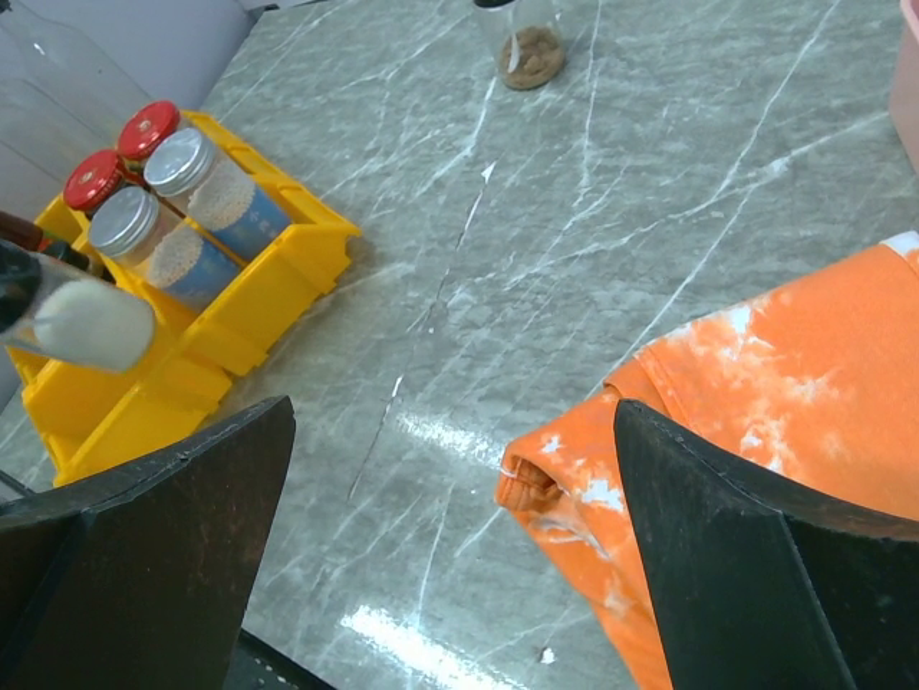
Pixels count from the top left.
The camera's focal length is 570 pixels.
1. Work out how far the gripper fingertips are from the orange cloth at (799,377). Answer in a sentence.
I estimate 9.3 in.
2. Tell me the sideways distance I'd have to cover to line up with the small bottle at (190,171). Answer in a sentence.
That's 8.2 in left.
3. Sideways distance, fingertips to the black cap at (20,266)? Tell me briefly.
10.5 in left, more or less.
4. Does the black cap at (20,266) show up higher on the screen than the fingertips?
Yes.
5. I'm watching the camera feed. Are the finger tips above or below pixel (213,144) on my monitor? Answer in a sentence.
In the image, the finger tips are below pixel (213,144).
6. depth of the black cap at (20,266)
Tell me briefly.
13.2 in from the camera.
